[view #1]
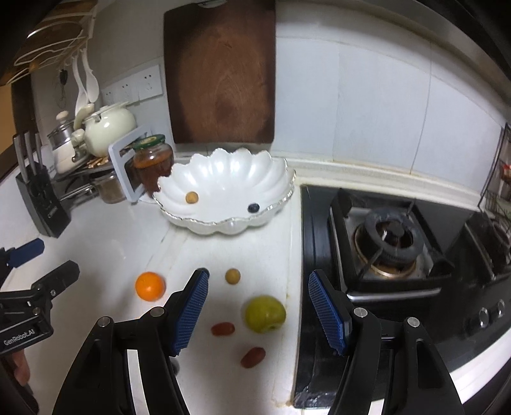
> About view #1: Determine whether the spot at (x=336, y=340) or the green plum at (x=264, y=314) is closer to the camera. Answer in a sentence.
Of the spot at (x=336, y=340) and the green plum at (x=264, y=314), nearest the camera position is the spot at (x=336, y=340).
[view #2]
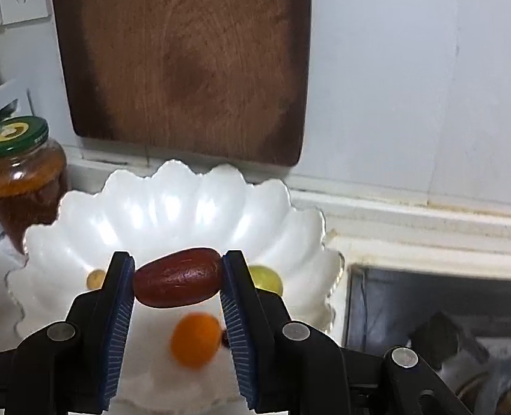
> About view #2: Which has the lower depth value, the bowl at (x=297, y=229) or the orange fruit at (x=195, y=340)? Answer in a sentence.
For the bowl at (x=297, y=229) versus the orange fruit at (x=195, y=340), closer to the camera is the orange fruit.
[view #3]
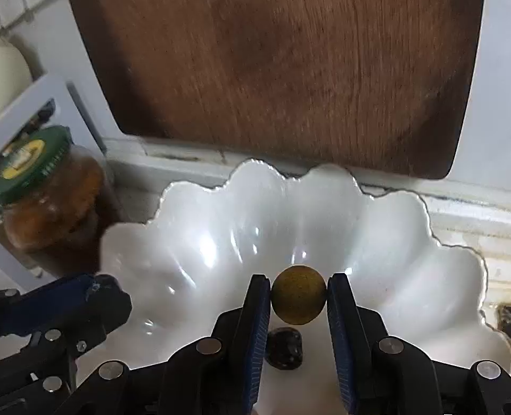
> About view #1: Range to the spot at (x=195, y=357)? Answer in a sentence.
The range from the camera to the spot at (x=195, y=357) is 19.1 cm.
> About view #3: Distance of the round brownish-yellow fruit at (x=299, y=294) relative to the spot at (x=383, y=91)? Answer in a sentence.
Measured point to point, the spot at (x=383, y=91) and the round brownish-yellow fruit at (x=299, y=294) are 10.7 cm apart.
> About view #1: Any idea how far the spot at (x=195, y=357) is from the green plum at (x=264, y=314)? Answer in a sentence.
The direct distance between the spot at (x=195, y=357) and the green plum at (x=264, y=314) works out to 10.8 cm.
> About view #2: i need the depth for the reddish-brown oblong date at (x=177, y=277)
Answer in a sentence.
The z-distance from the camera to the reddish-brown oblong date at (x=177, y=277) is 11.7 cm.
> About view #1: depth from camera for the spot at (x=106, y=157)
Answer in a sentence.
The camera's distance to the spot at (x=106, y=157) comes out to 38.0 cm.
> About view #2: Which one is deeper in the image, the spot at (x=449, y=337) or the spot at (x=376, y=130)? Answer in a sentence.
Of the spot at (x=376, y=130) and the spot at (x=449, y=337), the more distant from the viewpoint is the spot at (x=376, y=130).
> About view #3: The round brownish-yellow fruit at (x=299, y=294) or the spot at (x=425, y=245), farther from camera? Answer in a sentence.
Of the pair the round brownish-yellow fruit at (x=299, y=294) and the spot at (x=425, y=245), the one farther out is the spot at (x=425, y=245).
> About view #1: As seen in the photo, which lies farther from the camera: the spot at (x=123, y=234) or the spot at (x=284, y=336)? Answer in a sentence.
Seen from the camera, of the spot at (x=123, y=234) and the spot at (x=284, y=336) the further one is the spot at (x=123, y=234).
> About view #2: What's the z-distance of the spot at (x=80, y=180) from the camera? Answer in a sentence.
The distance from the camera to the spot at (x=80, y=180) is 46.5 cm.
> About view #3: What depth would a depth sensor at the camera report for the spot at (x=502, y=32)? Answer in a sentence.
The distance between the lens and the spot at (x=502, y=32) is 11.9 cm.
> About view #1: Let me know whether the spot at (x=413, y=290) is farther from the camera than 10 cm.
Yes.
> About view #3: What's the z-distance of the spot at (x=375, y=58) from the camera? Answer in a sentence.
From where the picture was taken, the spot at (x=375, y=58) is about 13.9 cm away.
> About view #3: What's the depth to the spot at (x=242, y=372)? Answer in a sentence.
By my estimate, the spot at (x=242, y=372) is 7.6 cm from the camera.
